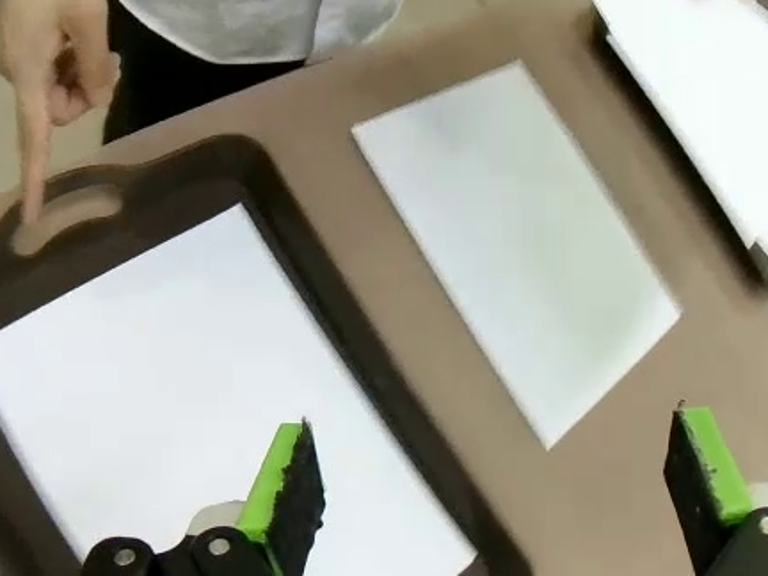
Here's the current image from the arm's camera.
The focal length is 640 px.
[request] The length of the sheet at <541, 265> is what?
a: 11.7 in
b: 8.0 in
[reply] a
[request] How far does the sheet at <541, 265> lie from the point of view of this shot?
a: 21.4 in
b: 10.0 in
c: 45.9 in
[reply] a
